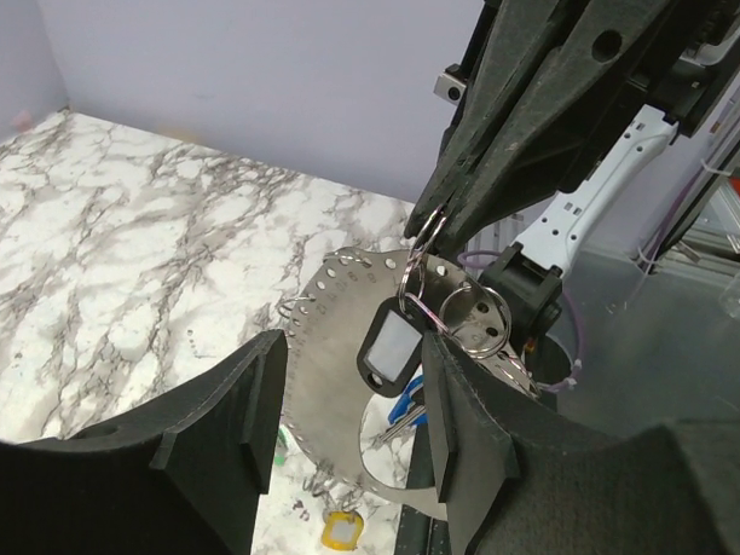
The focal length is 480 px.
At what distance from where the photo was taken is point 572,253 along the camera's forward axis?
0.475 metres

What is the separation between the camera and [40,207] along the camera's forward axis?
645 mm

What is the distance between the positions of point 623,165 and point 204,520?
1.634 feet

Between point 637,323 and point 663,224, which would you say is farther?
point 663,224

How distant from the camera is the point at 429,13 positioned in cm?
63.8

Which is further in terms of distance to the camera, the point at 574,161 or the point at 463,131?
the point at 574,161

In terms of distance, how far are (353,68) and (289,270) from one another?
321mm

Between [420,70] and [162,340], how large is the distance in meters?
0.506

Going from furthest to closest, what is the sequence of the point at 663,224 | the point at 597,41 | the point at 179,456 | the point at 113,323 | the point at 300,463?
the point at 663,224, the point at 113,323, the point at 300,463, the point at 597,41, the point at 179,456

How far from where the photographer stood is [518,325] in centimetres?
48.9

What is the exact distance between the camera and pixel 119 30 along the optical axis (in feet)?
2.452

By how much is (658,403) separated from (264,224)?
57.4 cm

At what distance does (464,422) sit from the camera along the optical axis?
3.60 inches

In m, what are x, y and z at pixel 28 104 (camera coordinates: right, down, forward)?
(-0.558, -0.282, 0.776)

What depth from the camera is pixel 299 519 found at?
41.7 cm

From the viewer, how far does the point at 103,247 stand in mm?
612

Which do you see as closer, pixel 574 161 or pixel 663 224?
pixel 574 161

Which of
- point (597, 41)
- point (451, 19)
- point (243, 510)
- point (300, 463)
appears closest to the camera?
point (243, 510)

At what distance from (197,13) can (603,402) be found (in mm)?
776

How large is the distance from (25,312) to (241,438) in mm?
549

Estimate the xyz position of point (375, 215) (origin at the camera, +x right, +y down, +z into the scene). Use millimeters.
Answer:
(9, -98, 756)

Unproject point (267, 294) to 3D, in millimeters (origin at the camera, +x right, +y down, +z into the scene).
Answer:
(-129, 21, 600)

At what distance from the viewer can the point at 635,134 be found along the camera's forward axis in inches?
18.20
